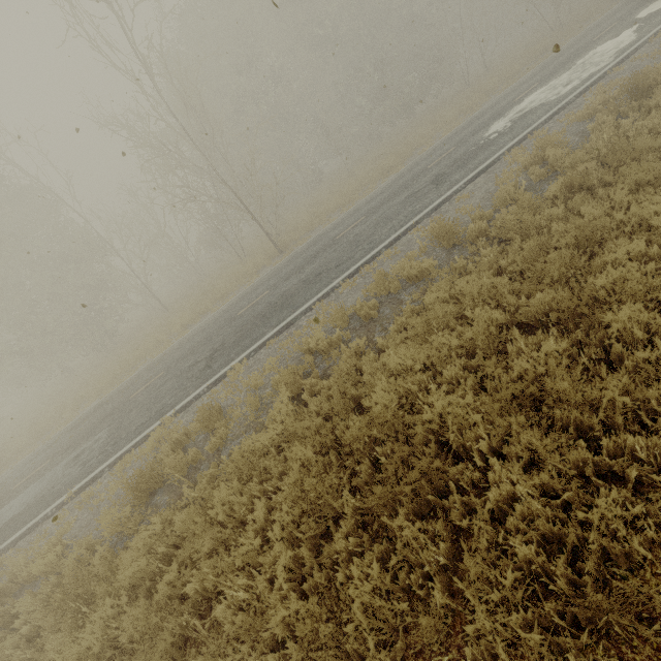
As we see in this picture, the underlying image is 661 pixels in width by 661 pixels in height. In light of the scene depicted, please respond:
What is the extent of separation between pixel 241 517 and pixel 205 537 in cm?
57

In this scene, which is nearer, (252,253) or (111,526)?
(111,526)

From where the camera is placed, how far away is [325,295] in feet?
32.1

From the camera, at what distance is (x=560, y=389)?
3.33m

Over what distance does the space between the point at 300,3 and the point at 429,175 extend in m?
21.0

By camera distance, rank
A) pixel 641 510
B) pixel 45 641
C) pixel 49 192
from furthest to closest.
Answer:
pixel 49 192, pixel 45 641, pixel 641 510

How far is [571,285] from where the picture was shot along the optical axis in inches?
184

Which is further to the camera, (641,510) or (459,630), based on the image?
(459,630)

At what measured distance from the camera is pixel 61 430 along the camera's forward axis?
1494 cm

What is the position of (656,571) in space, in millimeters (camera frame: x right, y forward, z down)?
(2245, 2277, 1662)

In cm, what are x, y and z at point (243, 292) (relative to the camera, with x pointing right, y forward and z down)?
(-414, 1567, -179)

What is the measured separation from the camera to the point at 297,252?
15641mm

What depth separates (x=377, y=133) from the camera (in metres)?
32.5

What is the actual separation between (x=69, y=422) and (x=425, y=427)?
18.4 meters

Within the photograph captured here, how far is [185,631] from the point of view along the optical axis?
164 inches

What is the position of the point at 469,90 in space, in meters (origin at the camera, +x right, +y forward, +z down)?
(10.34, 24.59, -17.87)

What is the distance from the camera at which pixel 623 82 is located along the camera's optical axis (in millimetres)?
9766

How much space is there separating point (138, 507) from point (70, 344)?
23.8 metres

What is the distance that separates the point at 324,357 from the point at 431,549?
4497 mm

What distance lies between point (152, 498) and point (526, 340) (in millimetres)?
7510

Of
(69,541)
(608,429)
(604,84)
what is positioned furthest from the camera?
(604,84)

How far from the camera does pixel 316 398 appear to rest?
19.5 ft

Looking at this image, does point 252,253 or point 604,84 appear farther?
point 252,253
